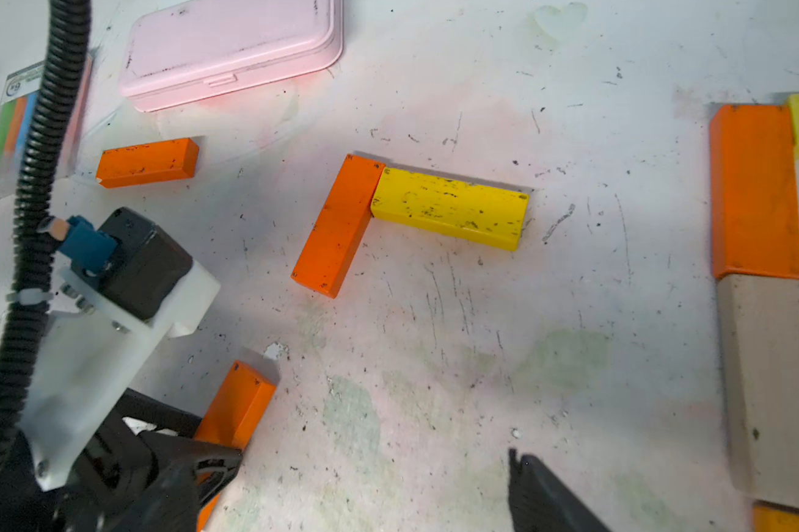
(1) Longest visible extent of the upright orange block at [753, 190]?
Solution: ~88 mm
(2) Q: distance between the yellow block at [448, 205] and the chalk pack at [10, 132]?
Solution: ~436 mm
(3) How far away does the lone orange block at [147, 163] sit from the point where this was shot?
Solution: ~343 mm
(4) Tell me which of the upright orange block at [753, 190] and the tan block at [774, 392] sits nearer to the lens.
Solution: the tan block
